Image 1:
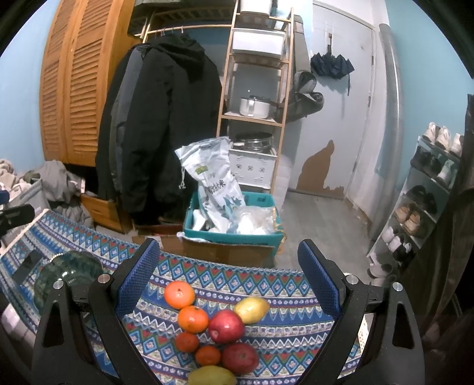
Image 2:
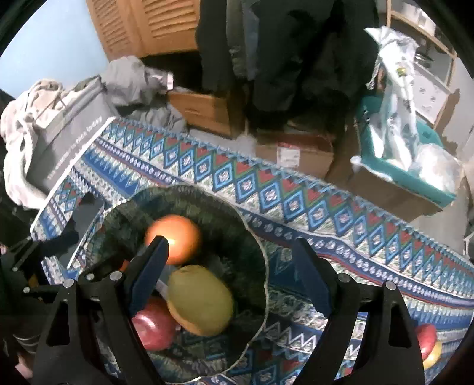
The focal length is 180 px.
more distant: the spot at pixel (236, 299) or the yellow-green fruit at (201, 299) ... the spot at pixel (236, 299)
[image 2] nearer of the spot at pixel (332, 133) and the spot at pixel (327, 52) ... the spot at pixel (327, 52)
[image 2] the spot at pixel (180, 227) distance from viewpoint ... 18.1 centimeters
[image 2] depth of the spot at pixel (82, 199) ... 28.9 centimeters
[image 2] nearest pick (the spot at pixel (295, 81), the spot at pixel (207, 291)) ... the spot at pixel (207, 291)
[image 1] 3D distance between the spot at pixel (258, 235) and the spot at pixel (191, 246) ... 24.3 centimeters
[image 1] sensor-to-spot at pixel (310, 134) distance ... 147.8 centimeters
